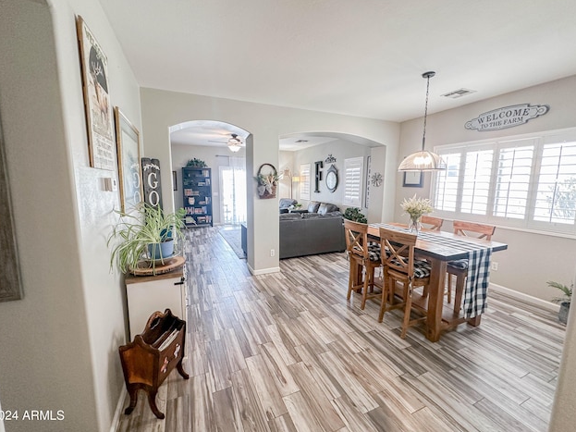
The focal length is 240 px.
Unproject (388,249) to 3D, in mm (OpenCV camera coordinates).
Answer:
(1083, 357, 2580)

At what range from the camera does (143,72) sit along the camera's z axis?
2.66m

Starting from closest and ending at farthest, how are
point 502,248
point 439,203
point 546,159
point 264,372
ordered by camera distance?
point 264,372 → point 502,248 → point 546,159 → point 439,203

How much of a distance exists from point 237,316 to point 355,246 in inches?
64.2

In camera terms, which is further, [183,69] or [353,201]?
[353,201]

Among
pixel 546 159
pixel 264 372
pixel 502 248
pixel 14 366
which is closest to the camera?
pixel 14 366

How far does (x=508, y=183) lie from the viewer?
3327 mm

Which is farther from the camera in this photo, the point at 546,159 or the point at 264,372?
the point at 546,159

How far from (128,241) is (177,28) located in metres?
1.75

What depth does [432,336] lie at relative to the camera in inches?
92.9

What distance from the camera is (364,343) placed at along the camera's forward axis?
2.32 m

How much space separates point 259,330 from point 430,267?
1927 mm

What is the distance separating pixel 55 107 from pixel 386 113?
450 centimetres

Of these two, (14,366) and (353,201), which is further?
(353,201)

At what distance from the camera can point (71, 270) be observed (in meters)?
1.14

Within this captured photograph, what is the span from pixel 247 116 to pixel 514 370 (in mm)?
4084

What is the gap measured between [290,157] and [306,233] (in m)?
5.00

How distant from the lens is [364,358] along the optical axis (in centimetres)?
212

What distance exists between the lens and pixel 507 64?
2.47 meters

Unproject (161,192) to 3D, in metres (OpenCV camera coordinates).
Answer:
(-1.74, -0.32, 3.25)

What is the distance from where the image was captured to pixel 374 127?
15.3 feet

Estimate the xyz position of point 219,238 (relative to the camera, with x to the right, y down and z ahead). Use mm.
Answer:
(-1868, 601, 6463)

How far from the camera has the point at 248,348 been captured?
2.25 m
